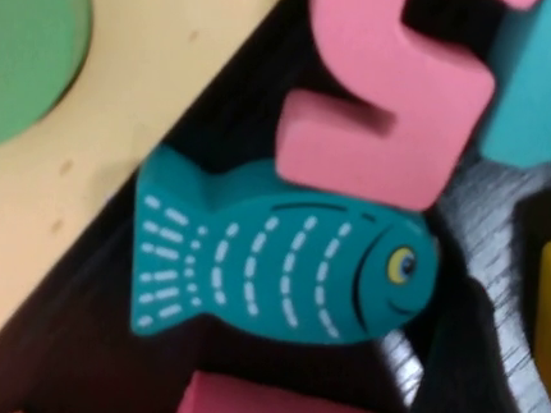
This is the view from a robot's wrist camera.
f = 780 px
Q1. Along whichever side is longest, how long is the teal fish @ (274, 265)? Report lengths in centimeters. A rough figure will do.
A1. 4 cm

Q2. Checking: how far is the teal fish @ (274, 265) from my camera right now? Report lengths in centimeters. A rough figure will do.
A2. 10 cm

